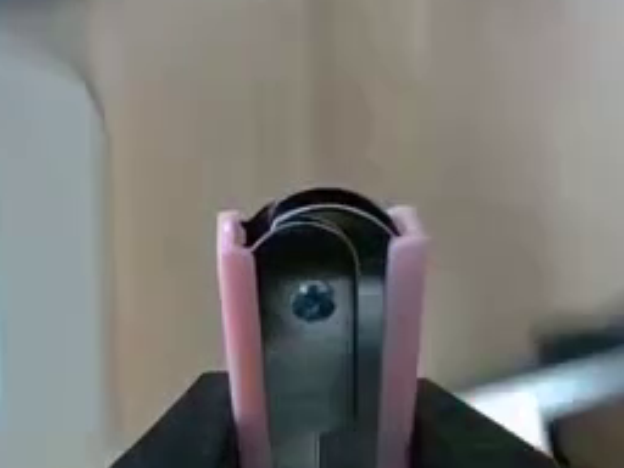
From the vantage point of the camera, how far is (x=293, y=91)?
0.655ft

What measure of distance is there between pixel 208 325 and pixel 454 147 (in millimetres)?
78

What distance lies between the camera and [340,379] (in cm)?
9.0

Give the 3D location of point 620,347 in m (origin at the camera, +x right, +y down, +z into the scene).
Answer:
(0.058, 0.022, 0.153)

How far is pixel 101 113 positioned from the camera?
0.224 metres

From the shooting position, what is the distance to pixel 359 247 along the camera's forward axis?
0.279 feet

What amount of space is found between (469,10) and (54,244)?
0.114 metres

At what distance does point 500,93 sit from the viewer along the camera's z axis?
180mm

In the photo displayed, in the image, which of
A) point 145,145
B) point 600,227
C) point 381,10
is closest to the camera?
point 600,227

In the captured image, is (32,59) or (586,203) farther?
(32,59)

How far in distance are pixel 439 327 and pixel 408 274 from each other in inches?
4.11

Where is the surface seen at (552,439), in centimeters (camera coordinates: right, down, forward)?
(4.7, 4.1, 15.8)

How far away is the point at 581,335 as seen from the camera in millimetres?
171

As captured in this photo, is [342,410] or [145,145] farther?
[145,145]

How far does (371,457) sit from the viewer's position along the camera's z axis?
0.302ft

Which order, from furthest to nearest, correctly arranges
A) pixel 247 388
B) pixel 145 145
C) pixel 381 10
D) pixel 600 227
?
pixel 145 145 → pixel 381 10 → pixel 600 227 → pixel 247 388

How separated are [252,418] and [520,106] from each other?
4.50 inches

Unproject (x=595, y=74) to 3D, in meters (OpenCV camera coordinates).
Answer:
(0.058, -0.033, 0.172)

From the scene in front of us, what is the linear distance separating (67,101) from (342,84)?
74mm

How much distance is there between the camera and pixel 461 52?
0.601ft

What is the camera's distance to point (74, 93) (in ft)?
0.702

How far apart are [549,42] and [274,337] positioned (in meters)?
0.115
